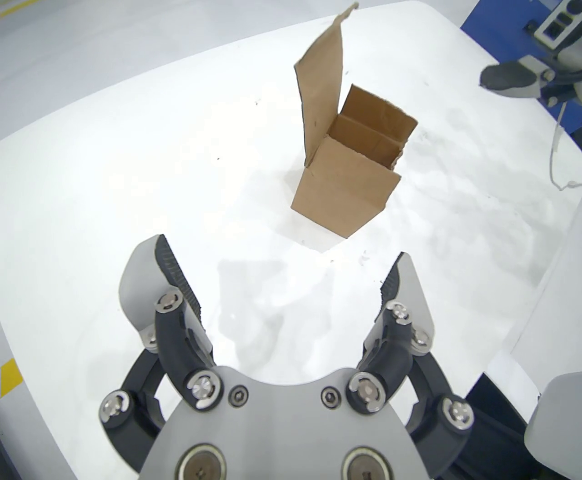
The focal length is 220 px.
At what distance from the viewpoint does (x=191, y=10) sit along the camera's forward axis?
137.0 centimetres

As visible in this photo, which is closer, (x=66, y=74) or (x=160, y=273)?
(x=160, y=273)

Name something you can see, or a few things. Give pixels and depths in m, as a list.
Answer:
- carton (350, 181): 0.186 m

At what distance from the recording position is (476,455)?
1.580 ft

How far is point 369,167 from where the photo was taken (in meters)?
0.17

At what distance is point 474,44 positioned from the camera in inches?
18.80

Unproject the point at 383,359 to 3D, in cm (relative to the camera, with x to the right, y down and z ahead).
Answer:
(3.1, 3.6, 6.7)

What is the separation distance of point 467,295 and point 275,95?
38.7cm

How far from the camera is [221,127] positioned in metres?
0.29

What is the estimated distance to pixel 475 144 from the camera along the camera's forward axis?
357 mm

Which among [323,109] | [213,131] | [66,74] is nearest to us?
[323,109]

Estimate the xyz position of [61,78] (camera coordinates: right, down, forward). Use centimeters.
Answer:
(-123.5, -92.9, 107.4)

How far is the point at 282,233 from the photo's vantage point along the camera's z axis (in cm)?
25.8

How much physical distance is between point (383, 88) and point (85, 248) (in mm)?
495

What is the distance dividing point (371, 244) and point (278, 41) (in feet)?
1.27

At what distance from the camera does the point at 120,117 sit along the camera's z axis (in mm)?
275

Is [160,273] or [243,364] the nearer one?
[160,273]

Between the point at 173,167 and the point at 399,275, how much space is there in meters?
0.27
